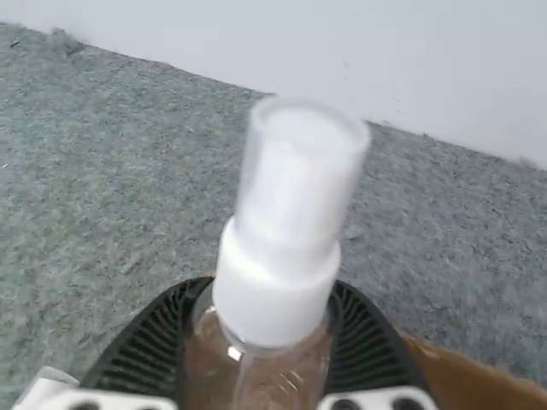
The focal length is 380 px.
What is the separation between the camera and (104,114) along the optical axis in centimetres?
36.0

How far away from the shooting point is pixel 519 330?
0.859ft

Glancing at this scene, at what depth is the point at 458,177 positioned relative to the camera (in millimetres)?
347

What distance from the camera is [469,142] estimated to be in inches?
14.67

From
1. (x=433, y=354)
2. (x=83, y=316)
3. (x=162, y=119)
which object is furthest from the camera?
(x=162, y=119)

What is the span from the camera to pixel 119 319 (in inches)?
9.23

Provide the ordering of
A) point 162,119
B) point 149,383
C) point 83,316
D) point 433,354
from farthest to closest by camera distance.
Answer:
point 162,119
point 83,316
point 433,354
point 149,383

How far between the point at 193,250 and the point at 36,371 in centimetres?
11.2

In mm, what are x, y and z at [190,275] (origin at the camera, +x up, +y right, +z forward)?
(-47, -62, 260)

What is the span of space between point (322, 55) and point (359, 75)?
0.127ft

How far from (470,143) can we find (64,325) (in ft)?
1.204

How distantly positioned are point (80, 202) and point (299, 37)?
0.768 ft

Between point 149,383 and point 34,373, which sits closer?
point 149,383

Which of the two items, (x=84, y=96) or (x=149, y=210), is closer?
(x=149, y=210)

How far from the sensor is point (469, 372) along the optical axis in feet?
0.620

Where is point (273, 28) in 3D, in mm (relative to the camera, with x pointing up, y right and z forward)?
(163, -7, 355)

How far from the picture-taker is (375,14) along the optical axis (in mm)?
316

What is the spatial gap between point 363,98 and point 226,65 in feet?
0.477

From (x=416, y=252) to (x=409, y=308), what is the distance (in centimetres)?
4.9

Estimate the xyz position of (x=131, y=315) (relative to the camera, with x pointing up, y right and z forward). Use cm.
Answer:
(-6.7, -9.2, 23.7)

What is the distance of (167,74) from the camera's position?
0.411 meters

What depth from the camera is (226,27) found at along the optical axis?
0.371 metres

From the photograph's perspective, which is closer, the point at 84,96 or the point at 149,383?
the point at 149,383
